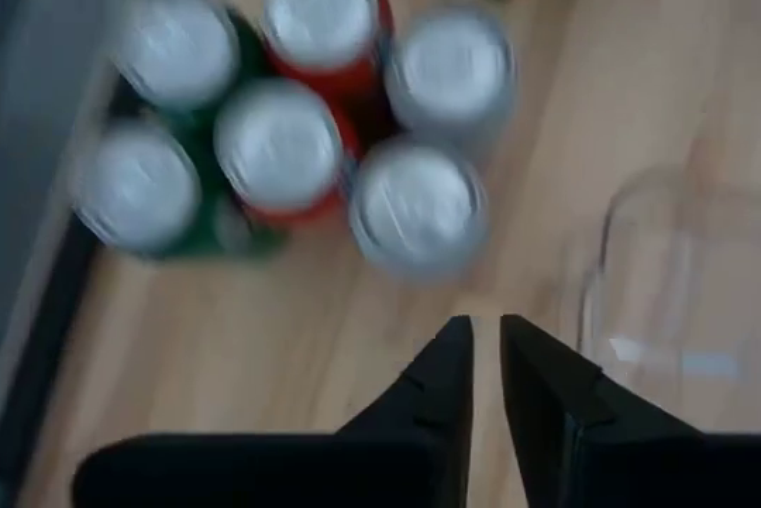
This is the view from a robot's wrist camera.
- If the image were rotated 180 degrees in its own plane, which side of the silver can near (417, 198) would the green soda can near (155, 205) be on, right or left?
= right
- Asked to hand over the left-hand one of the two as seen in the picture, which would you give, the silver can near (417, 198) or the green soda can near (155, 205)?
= the green soda can
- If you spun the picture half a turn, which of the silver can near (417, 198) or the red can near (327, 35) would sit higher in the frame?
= the silver can
